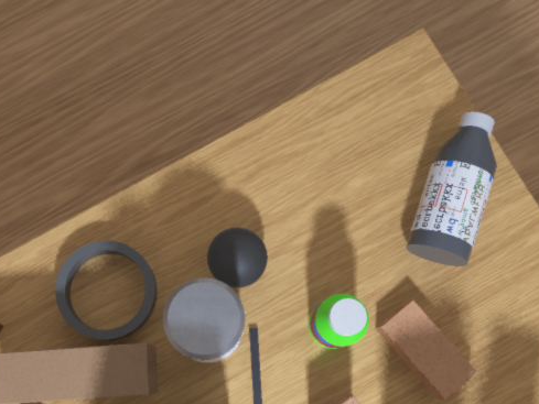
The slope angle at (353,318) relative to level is 0 deg.
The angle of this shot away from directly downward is 14 deg.
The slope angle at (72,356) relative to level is 0 deg.
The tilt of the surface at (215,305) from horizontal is 0 deg.
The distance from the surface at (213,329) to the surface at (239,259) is 9.7 centimetres.
